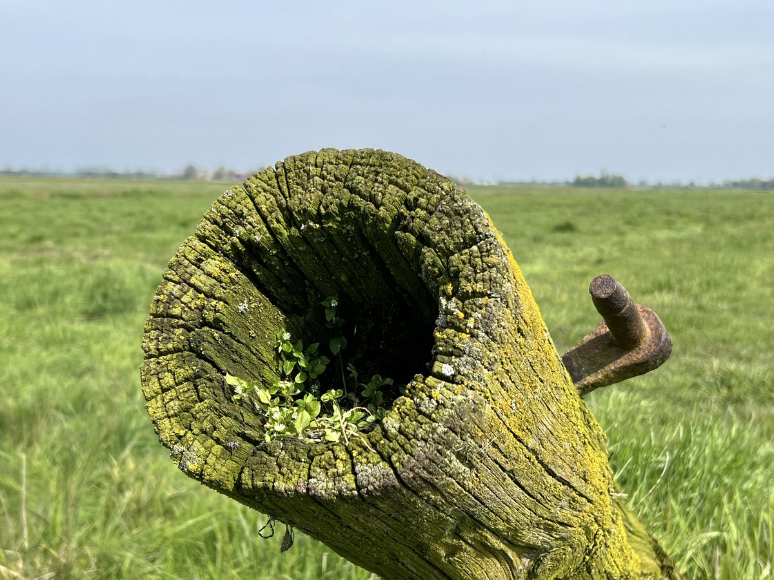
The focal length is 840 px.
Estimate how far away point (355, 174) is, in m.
0.38
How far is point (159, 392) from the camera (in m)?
0.37
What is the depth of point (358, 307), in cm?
42.9
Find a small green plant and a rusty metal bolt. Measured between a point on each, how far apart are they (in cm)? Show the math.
Small green plant: pixel (308, 394), depth ~ 38.7 cm
Rusty metal bolt: pixel (616, 340), depth ~ 42.1 cm
Offset in the image plane ~ 15.4 cm
Depth offset = 42.1 - 38.7 = 3.4 cm
Straight-line distance = sqrt(offset in the image plane**2 + depth offset**2) = sqrt(15.4**2 + 3.4**2) = 15.8 cm
